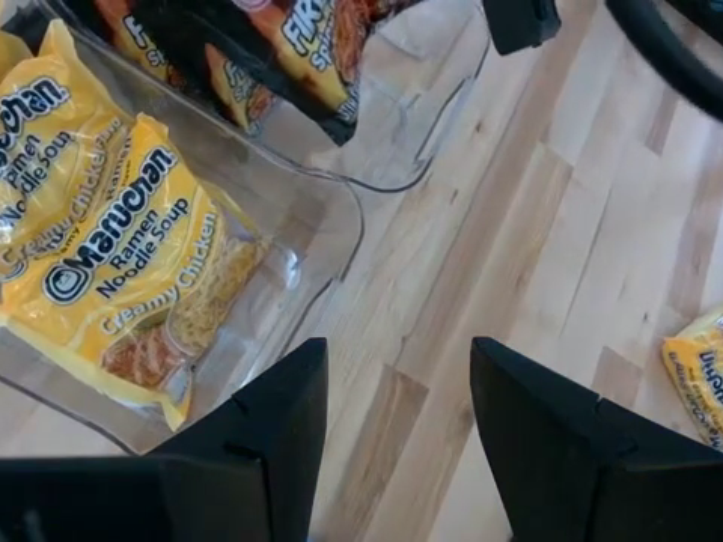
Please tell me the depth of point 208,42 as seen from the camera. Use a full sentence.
The distance between the lens and point 208,42 is 28.4 cm.
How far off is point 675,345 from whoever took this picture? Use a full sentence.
Point 675,345 sits 43.1 cm from the camera.
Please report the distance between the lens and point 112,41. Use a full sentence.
Looking through the camera, point 112,41 is about 30.1 cm away.
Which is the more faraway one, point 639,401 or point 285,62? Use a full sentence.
Given point 639,401 and point 285,62, the farther one from the lens is point 639,401.
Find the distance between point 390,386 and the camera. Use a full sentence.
The camera is separated from point 390,386 by 35.6 cm.
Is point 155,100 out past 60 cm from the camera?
No.
